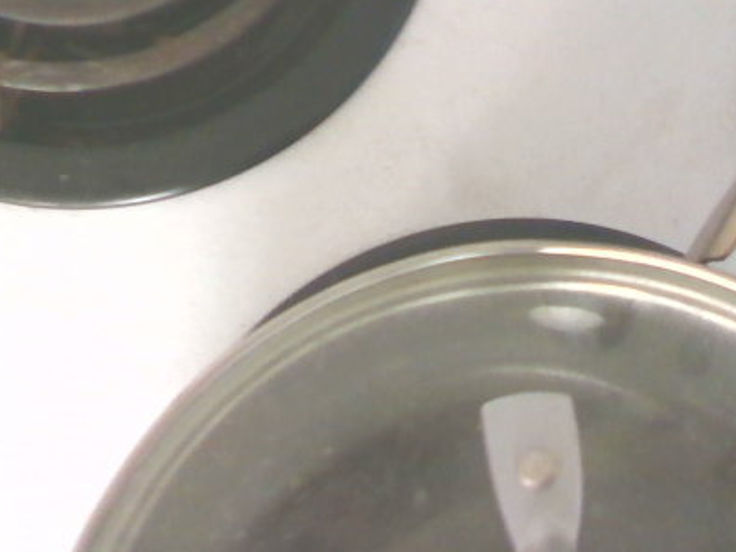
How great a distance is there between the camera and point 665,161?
29.0cm

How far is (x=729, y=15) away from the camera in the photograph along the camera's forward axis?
0.295 meters

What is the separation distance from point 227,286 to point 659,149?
0.387 ft

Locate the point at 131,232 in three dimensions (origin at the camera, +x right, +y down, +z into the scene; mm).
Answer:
(-60, -11, 290)

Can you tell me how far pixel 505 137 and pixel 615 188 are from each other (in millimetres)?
32

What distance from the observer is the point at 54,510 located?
0.279 meters

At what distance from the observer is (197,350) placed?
0.935 ft

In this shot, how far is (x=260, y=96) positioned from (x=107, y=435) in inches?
3.70

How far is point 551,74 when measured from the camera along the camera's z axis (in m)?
0.294

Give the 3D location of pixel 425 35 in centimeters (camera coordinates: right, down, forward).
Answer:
(1.5, -6.4, 29.7)

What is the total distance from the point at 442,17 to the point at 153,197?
89mm

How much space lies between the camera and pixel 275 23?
292mm

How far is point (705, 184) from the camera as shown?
0.946 ft

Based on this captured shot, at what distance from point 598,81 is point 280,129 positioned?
0.278ft

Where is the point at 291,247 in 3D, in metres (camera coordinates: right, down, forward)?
(-0.020, -0.007, 0.289)

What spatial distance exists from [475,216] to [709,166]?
2.47 inches

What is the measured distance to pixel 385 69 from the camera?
29.6cm

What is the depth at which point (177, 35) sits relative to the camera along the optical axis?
292 millimetres
